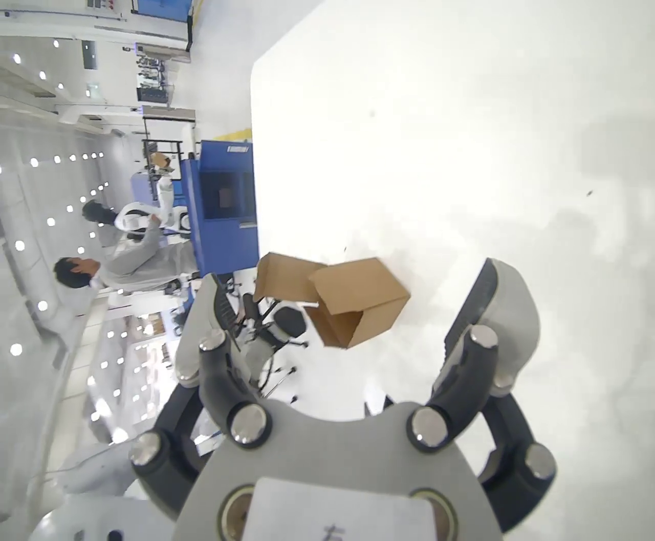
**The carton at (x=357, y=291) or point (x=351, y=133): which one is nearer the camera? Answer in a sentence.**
Measured from the camera, the closer of the carton at (x=357, y=291) and point (x=351, y=133) is the carton at (x=357, y=291).

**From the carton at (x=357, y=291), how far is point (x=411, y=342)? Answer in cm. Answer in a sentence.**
The carton at (x=357, y=291) and point (x=411, y=342) are 11.2 cm apart.

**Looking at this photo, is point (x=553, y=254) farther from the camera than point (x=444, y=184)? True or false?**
False

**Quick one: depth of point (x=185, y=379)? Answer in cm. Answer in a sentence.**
Seen from the camera, point (x=185, y=379) lies at a depth of 7.6 cm.

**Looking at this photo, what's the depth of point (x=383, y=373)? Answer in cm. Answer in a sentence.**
The estimated depth of point (x=383, y=373) from the camera is 39.4 cm.

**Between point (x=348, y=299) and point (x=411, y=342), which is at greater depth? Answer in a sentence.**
Between point (x=348, y=299) and point (x=411, y=342), the more distant from the lens is point (x=411, y=342).

